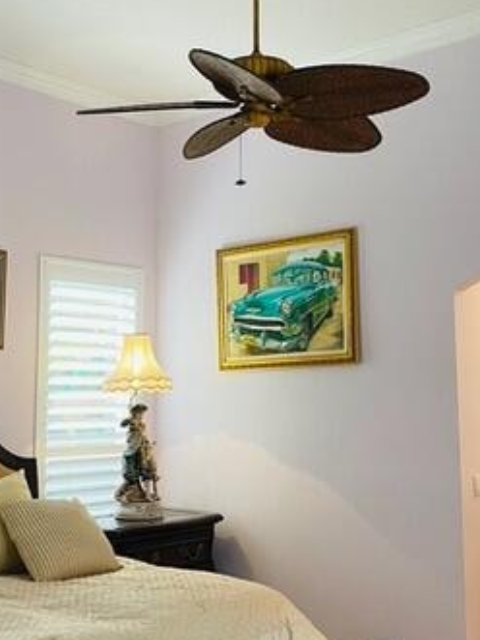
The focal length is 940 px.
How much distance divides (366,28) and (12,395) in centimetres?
285

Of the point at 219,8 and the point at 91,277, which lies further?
the point at 91,277

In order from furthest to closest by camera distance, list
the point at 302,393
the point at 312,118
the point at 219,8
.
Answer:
the point at 302,393 > the point at 219,8 > the point at 312,118

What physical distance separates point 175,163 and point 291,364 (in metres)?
1.69

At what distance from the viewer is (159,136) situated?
21.1 feet

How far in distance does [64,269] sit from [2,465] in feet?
4.21

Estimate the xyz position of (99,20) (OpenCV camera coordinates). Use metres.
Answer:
(-0.72, -1.55, 4.80)

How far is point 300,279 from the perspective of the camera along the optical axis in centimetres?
554

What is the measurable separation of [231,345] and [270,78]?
319 cm

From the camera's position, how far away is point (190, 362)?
614 cm

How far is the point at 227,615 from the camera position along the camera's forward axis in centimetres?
364

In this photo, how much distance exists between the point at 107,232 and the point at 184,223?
532 millimetres

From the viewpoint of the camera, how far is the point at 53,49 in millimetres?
5198

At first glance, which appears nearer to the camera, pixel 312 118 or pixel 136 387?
pixel 312 118

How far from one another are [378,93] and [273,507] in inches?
129

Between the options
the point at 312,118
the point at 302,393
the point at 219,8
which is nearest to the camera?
the point at 312,118

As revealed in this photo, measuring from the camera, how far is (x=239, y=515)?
5800 mm

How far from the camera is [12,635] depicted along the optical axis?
317 cm

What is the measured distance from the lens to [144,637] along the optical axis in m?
3.31

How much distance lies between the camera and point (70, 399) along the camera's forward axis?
5.73 meters

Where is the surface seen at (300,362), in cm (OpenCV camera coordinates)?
(35, 25, 550)

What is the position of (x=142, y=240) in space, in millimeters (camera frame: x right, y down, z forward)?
(-657, -533, 6284)
